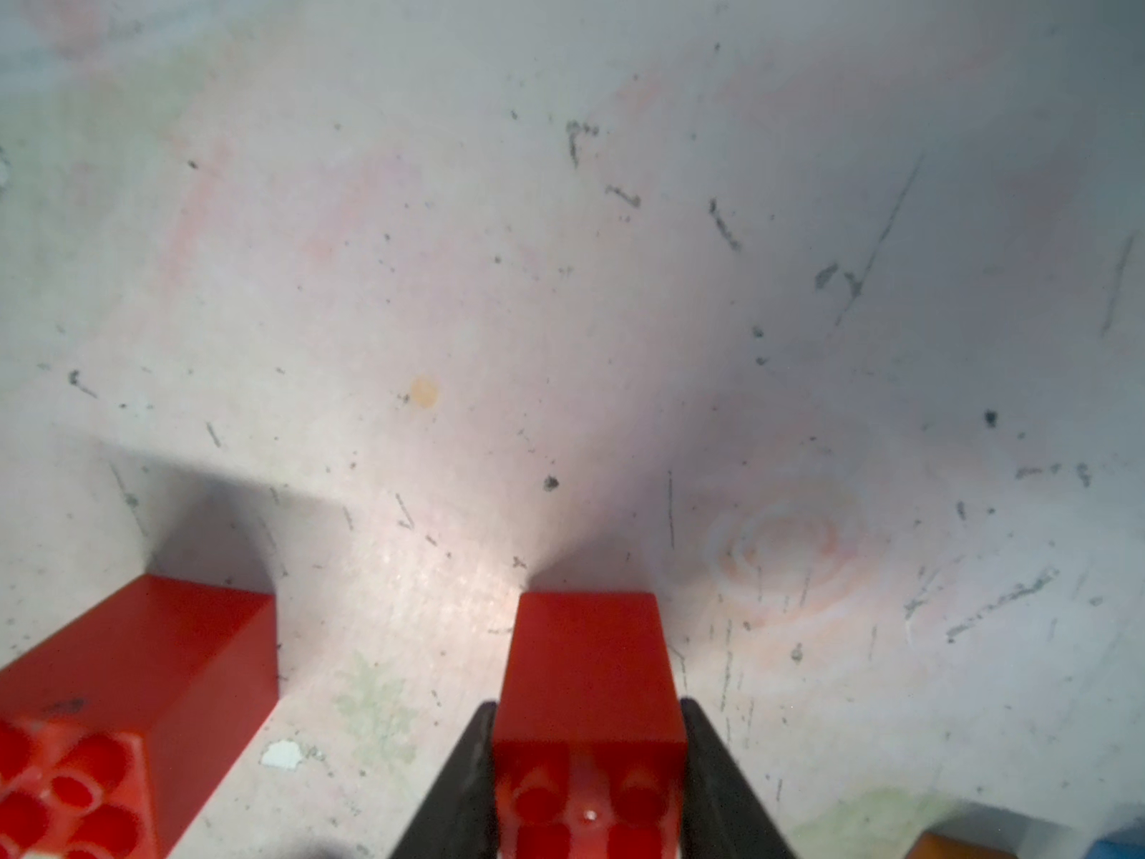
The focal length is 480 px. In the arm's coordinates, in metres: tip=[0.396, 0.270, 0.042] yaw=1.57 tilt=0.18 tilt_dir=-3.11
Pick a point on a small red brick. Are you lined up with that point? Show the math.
Small red brick: pixel (589, 671)
Spot straight below the gripper: (580, 719)
Offset right in the picture: about 0.001 m
Offset up in the picture: about 0.011 m
Picture right, in the arm's axes = (cos(yaw), sin(yaw)) = (cos(1.57), sin(1.57)) = (0.001, 1.000)
Picture up, in the arm's axes = (-sin(yaw), cos(yaw)) = (-1.000, 0.001)
Move = offset right * picture right + offset up * picture up = 0.001 * (0.001, 1.000) + 0.011 * (-1.000, 0.001) = (-0.011, 0.001) m
Target = tip + move = (0.396, 0.270) + (-0.011, 0.001) = (0.385, 0.271) m
Distance to move = sqrt((-0.011)^2 + 0.001^2) = 0.011 m
Lined up (within 0.02 m)? 0.011 < 0.02, so yes
